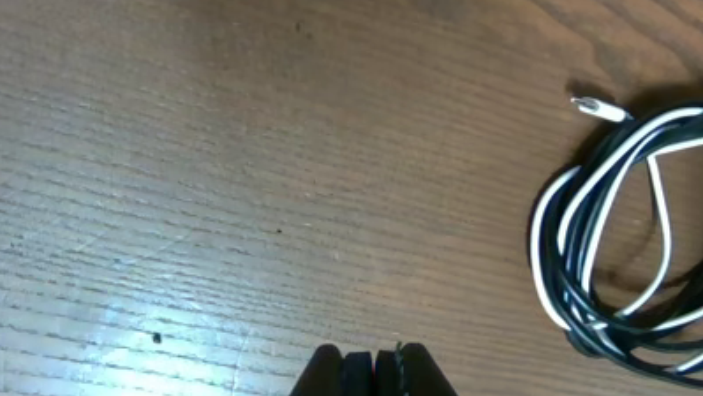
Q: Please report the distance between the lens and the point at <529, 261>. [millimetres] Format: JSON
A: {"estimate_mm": 234}
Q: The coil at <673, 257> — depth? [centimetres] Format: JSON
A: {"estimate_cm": 25.7}
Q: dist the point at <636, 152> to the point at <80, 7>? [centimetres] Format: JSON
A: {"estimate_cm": 20.1}
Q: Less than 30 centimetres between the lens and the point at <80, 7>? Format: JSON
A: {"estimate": true}
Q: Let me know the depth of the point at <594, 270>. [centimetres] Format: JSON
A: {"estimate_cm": 24.6}
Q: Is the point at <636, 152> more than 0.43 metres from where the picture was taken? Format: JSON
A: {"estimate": false}
